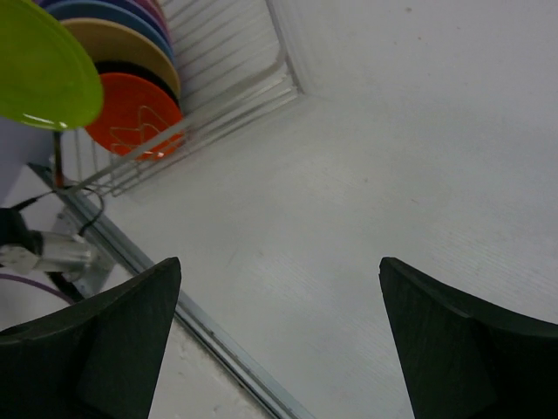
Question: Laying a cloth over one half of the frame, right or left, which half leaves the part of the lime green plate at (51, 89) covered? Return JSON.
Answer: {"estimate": "left"}

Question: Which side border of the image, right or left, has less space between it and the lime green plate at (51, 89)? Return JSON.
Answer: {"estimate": "left"}

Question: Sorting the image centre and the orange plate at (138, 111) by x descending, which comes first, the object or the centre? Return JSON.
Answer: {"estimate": "the centre"}

